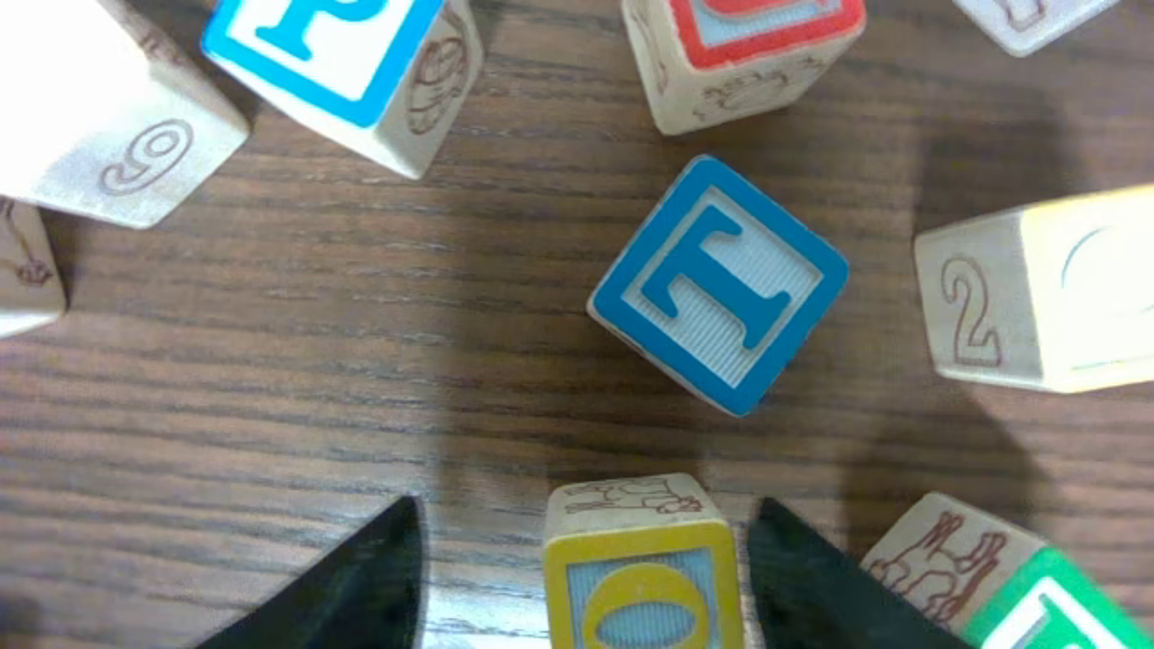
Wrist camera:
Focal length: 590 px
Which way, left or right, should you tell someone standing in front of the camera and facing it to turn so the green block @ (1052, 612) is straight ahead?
left
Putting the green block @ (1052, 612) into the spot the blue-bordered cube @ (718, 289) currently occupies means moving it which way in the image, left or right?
left
